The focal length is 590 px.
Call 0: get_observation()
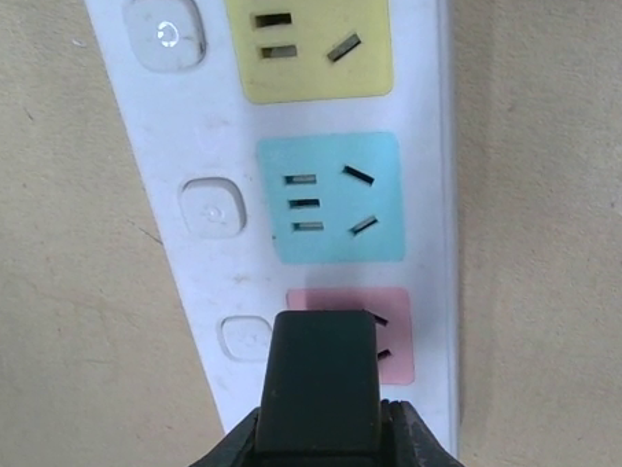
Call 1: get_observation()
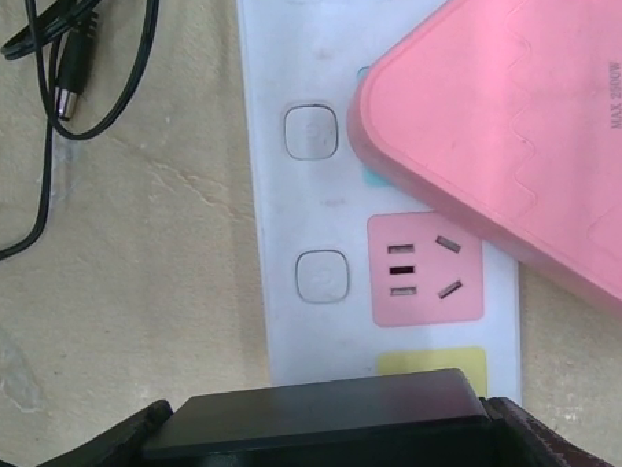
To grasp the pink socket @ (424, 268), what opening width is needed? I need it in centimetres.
3.4 cm
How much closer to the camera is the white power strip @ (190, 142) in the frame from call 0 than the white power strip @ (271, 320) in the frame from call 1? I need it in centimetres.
3.9 cm
